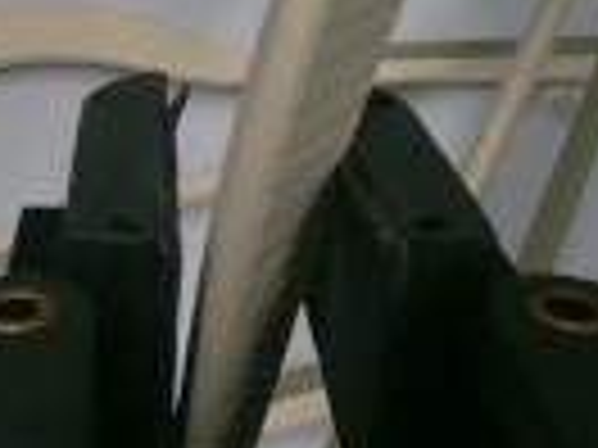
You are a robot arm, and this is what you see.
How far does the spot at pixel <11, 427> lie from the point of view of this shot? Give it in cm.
6.1
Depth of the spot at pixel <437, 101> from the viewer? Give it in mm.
260
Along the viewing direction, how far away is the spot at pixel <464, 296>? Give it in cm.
8.1
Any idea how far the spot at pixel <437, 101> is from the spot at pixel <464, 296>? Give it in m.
0.184
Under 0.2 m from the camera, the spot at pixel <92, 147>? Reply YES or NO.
YES.
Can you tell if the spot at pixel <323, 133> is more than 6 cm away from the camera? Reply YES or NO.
YES.
